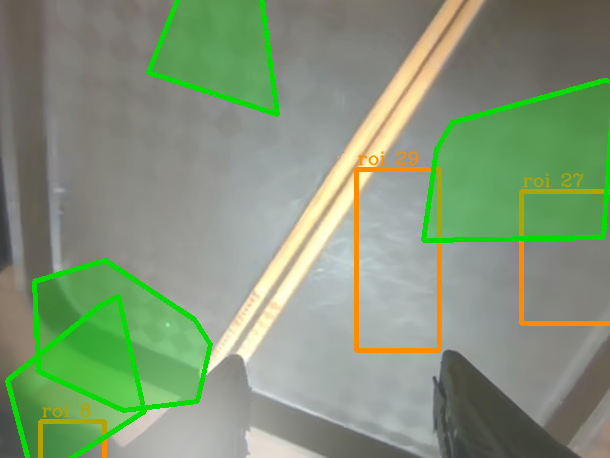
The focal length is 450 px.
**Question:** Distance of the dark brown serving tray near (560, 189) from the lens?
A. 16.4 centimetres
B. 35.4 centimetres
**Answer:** A

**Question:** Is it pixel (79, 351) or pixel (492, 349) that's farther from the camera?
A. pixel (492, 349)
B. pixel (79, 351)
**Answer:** B

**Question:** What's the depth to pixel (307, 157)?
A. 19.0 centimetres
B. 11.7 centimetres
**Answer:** A

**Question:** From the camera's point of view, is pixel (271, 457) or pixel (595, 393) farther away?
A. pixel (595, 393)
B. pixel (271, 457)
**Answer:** B

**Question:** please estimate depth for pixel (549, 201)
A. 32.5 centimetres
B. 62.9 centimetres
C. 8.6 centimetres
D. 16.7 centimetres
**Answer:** D

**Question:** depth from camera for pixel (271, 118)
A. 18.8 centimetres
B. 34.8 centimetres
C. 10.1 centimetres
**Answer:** A

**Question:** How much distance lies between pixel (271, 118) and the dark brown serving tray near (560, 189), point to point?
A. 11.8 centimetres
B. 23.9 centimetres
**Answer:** A

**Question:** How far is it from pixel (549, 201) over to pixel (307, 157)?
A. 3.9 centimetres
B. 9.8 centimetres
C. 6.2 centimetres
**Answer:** B

